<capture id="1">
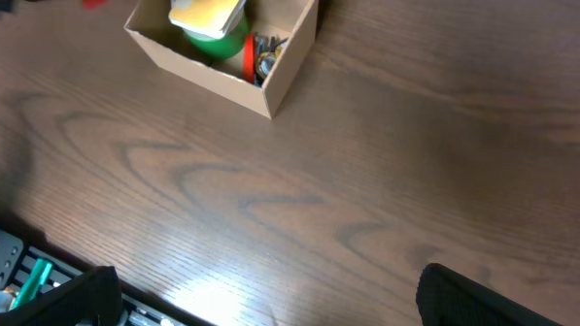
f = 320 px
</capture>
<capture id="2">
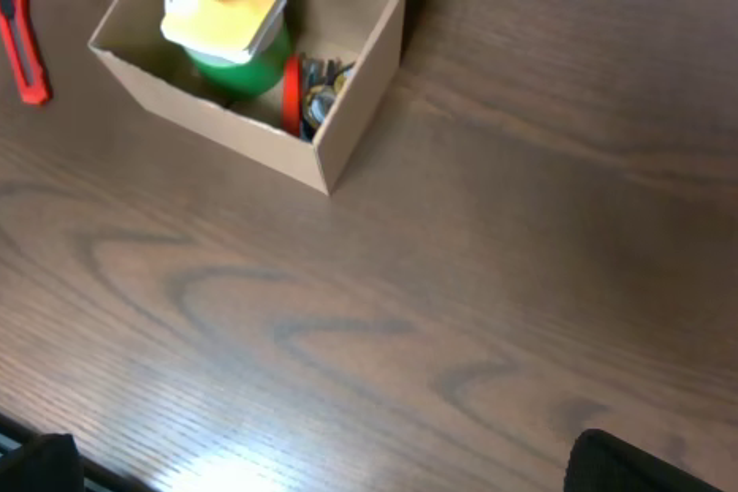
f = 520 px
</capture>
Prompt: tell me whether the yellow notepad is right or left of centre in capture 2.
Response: Left

